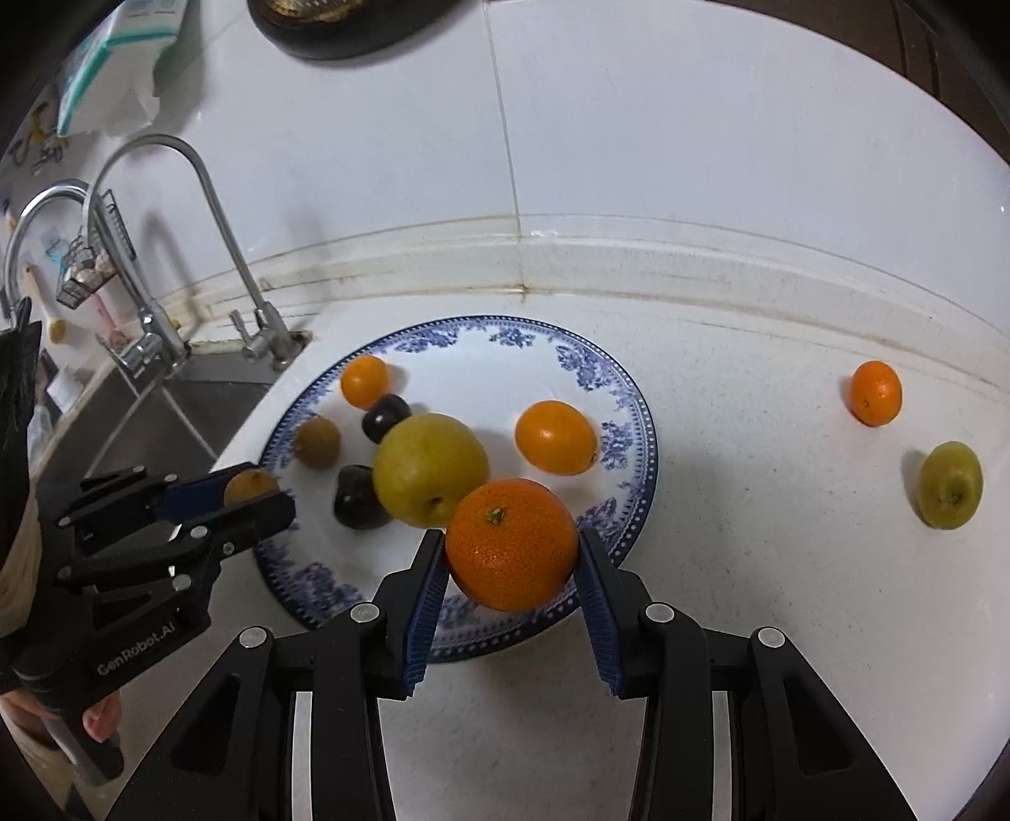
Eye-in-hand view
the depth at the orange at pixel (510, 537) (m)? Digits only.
0.100

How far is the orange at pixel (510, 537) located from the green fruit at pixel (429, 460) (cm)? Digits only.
5.6

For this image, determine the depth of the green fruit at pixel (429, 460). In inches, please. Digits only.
5.7

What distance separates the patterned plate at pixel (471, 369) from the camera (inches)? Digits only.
9.3

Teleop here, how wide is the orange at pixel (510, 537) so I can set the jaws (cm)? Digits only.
3.7

